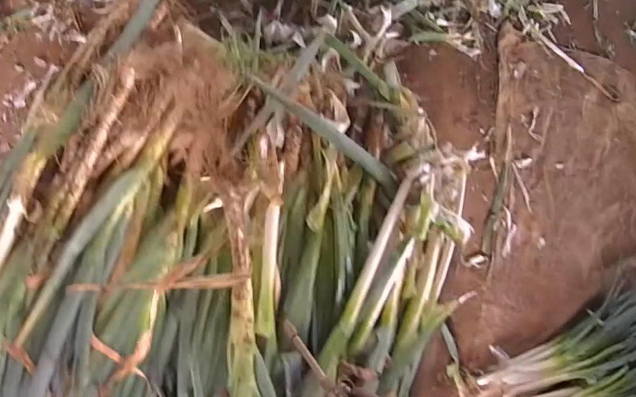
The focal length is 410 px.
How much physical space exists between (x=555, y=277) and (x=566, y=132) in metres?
0.612

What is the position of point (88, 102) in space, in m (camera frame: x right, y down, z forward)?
(-0.354, -0.155, 0.563)

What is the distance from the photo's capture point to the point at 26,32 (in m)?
1.407

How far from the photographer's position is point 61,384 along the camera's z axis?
510 millimetres

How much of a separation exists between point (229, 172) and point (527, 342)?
3.923 feet

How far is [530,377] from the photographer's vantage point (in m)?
1.197

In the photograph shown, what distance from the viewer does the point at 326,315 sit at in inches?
28.65

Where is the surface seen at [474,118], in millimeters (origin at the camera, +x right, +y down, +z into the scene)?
(602, -288, 1464)

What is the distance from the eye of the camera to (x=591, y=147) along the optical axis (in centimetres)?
156.9

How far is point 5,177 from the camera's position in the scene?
0.601m

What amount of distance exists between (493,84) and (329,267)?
1.161 m

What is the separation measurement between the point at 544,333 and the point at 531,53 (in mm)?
1174

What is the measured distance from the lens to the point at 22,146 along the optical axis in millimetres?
607

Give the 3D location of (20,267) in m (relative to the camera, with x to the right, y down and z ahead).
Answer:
(-0.450, 0.111, 0.509)

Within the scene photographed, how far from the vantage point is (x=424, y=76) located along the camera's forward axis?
150.5 centimetres

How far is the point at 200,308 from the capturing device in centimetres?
64.0
